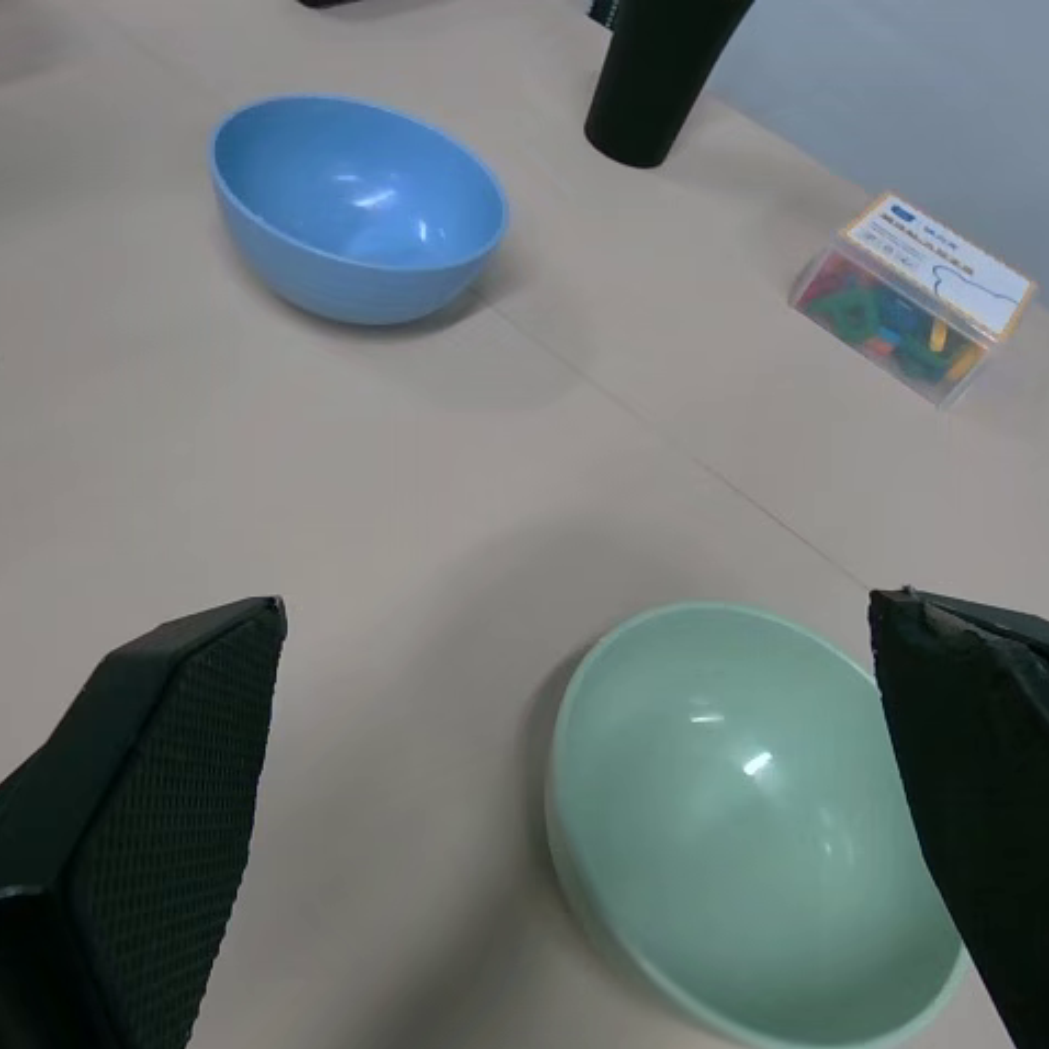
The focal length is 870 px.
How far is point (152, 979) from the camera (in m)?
0.07
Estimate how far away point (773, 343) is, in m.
0.52
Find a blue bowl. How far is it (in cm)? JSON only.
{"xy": [361, 209], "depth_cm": 43.0}
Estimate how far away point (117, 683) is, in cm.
7.3
